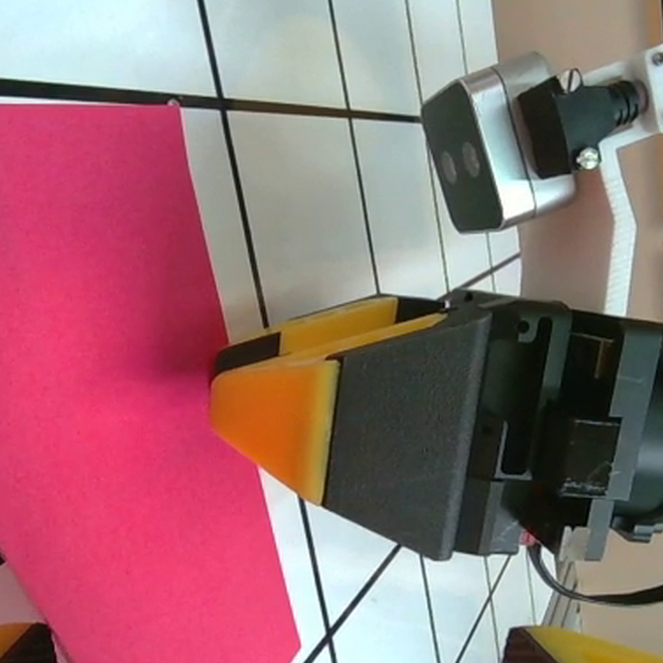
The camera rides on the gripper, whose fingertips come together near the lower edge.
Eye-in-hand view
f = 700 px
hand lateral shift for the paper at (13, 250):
6.1 centimeters left
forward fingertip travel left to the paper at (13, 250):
8.9 centimeters
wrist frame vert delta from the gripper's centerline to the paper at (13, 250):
3.3 centimeters up
